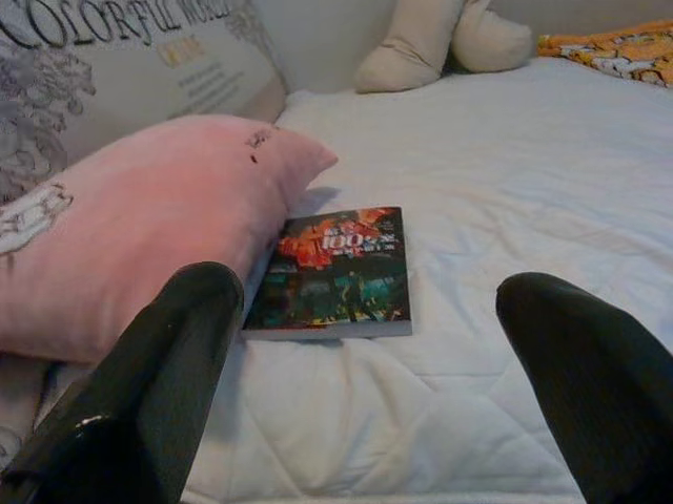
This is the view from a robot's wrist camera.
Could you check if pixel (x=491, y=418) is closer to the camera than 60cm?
Yes

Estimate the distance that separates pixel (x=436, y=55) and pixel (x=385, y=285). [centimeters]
91.6cm

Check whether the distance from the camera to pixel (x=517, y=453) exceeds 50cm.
No

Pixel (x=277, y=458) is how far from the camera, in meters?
0.302m

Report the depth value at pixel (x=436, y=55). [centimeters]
109.4cm

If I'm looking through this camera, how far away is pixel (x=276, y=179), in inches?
17.6in

